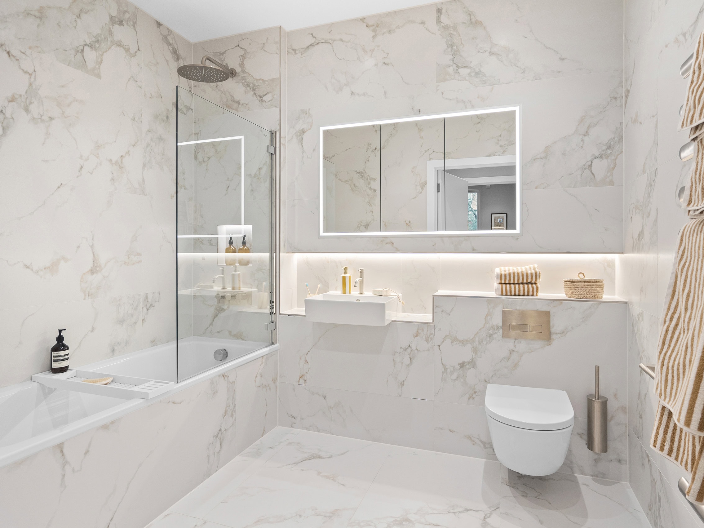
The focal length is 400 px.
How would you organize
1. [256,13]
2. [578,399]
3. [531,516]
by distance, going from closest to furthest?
[531,516] < [578,399] < [256,13]

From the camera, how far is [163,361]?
2.48 metres

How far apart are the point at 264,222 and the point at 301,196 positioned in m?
0.35

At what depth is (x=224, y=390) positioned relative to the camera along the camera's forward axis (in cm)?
223

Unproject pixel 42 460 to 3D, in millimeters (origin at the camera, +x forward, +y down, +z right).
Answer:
(1342, 654, -1030)

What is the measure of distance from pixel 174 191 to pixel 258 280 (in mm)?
959

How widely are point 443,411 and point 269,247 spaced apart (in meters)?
1.50

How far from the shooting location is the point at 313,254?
2.91 meters

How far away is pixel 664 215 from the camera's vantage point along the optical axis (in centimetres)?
159

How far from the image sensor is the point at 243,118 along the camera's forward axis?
2.57 metres

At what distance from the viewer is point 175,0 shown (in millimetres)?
2458

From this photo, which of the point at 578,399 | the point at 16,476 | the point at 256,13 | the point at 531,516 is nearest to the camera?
the point at 16,476

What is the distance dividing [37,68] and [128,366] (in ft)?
5.27

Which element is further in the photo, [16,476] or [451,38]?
[451,38]

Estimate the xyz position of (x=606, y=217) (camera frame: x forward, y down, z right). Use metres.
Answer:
(2.19, -0.25, 1.38)

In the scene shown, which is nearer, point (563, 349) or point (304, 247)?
point (563, 349)

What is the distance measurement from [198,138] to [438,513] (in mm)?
2126

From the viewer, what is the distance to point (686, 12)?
54.7 inches

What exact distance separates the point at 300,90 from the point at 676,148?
2171mm

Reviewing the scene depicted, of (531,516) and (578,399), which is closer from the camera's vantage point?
(531,516)

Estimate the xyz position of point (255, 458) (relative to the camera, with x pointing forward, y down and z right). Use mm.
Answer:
(2327, 1122, -556)

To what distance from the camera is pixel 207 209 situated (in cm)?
210

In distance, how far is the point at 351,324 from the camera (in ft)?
8.18
